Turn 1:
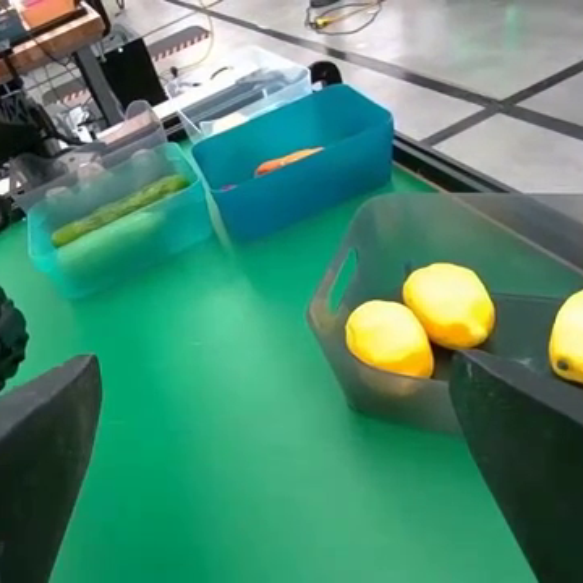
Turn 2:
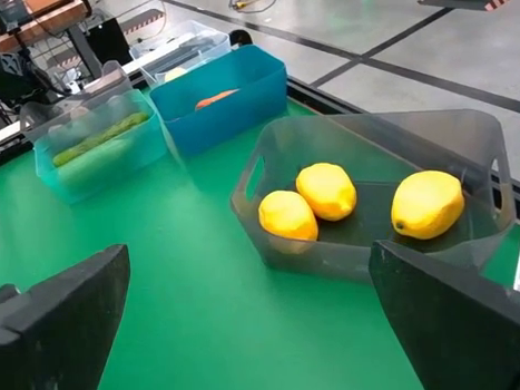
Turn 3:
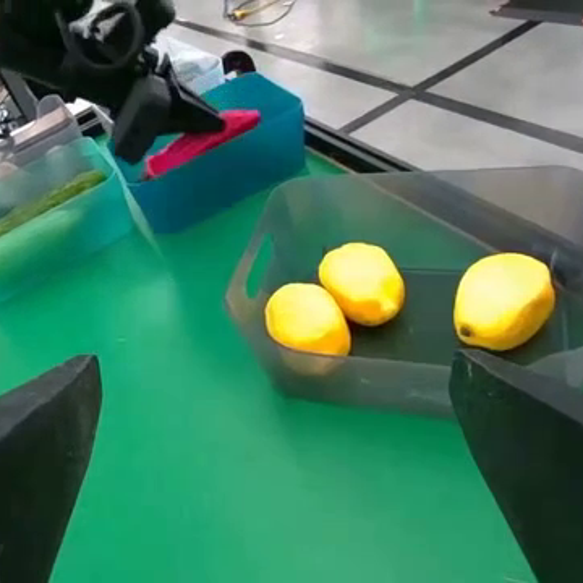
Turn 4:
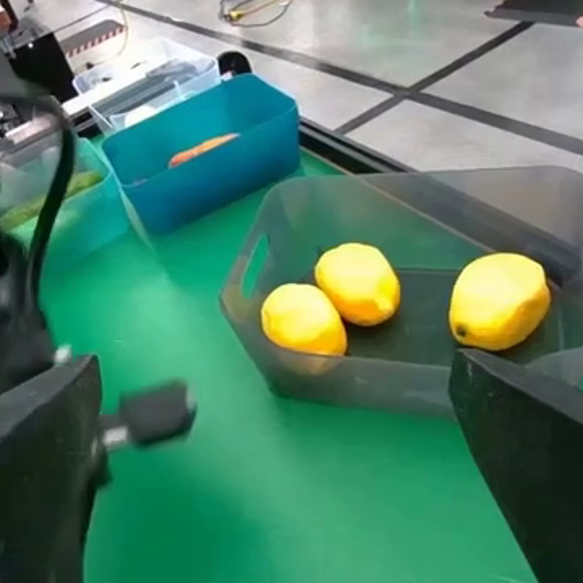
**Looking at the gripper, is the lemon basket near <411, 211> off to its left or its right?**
right

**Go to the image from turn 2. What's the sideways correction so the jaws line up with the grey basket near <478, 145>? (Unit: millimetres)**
213 right

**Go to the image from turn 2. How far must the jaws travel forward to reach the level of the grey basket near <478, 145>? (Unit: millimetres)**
203

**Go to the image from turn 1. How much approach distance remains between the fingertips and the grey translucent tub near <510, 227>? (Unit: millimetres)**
257

